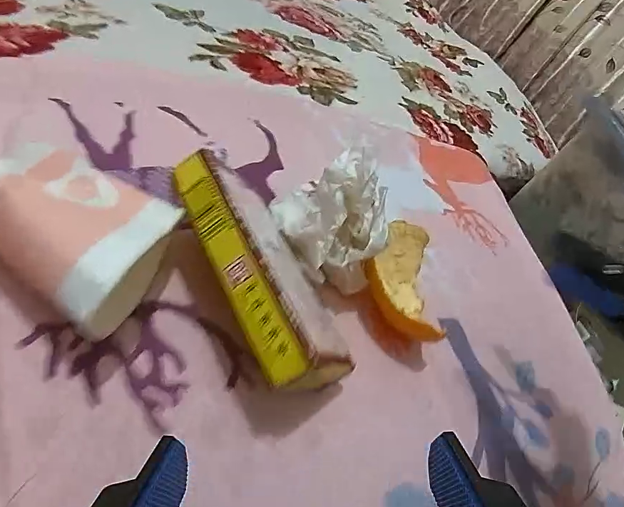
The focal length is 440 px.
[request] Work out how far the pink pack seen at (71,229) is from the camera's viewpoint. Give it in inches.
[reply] 5.9
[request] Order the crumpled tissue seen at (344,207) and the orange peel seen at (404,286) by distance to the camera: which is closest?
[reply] crumpled tissue
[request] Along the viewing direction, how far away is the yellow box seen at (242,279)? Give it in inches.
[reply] 7.2
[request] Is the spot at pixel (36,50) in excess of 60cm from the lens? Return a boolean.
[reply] false
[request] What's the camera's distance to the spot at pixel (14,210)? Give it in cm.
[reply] 14.7
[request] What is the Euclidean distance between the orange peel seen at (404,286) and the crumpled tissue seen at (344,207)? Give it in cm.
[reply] 6.9
